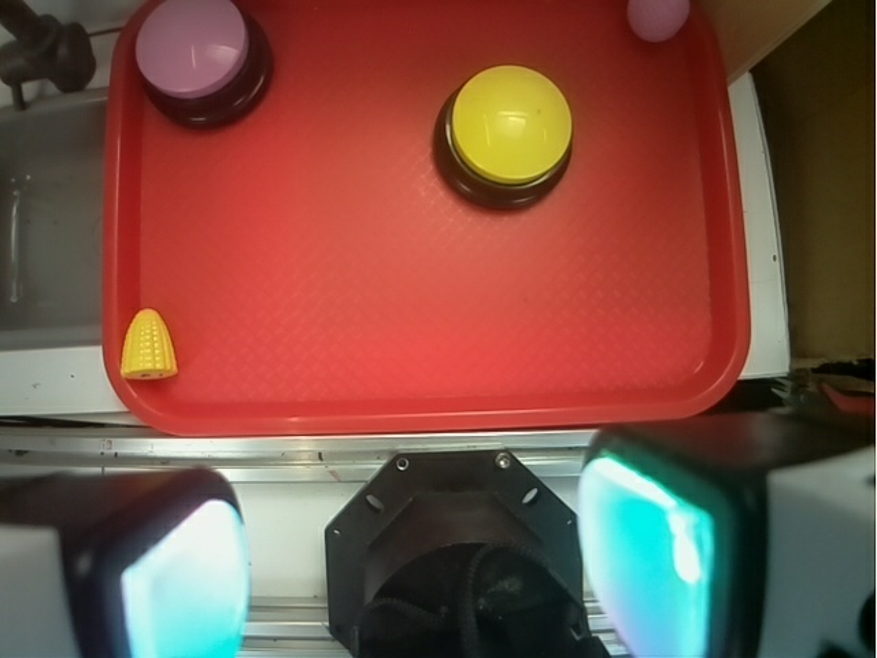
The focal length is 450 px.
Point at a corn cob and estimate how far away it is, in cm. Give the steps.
Position in the image: (150, 346)
Endpoints: (149, 309), (149, 380)
Apparent size = 380 - 309 = 71 px
Actual size ≈ 4.9 cm
Distance from the camera = focal length · actual size / apparent size = 450 · 4.9 / 71 = 31.1 cm
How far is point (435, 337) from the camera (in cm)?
32.0
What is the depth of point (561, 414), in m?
0.305
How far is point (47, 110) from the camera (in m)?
0.326
